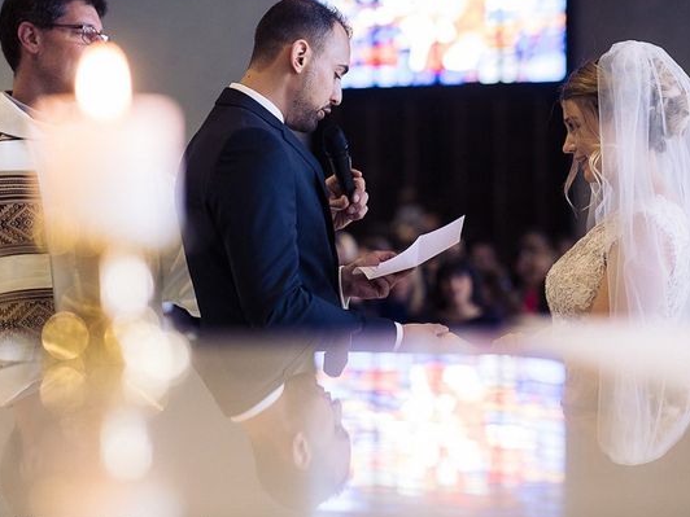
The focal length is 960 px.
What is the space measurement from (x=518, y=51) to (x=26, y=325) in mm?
4586

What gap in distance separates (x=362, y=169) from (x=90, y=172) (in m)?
5.43

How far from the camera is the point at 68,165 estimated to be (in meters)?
1.86

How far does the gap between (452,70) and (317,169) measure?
4.37 metres

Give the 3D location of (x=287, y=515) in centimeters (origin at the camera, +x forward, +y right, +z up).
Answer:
(83, -5, -22)

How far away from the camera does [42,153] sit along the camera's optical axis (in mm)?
1845

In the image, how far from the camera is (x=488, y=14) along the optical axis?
228 inches

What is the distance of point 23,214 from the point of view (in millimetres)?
1812

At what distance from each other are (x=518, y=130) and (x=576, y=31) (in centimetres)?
123

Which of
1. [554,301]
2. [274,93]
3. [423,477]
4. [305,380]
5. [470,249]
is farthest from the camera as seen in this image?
[470,249]

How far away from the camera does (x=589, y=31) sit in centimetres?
575

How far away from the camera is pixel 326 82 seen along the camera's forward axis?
1855 mm

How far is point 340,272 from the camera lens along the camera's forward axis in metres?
1.93

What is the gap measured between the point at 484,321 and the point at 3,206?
287 centimetres

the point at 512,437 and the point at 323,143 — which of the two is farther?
the point at 323,143

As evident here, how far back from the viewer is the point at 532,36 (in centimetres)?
578

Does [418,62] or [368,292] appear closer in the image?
[368,292]

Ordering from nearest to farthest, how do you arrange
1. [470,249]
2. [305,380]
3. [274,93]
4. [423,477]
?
[423,477]
[305,380]
[274,93]
[470,249]

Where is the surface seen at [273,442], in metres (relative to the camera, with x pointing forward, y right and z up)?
(1.04, -0.08, -0.20)

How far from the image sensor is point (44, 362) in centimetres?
174

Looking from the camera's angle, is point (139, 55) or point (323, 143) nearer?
point (323, 143)

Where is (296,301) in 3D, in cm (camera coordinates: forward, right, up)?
(159, -8, -7)

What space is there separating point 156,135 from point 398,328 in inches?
151
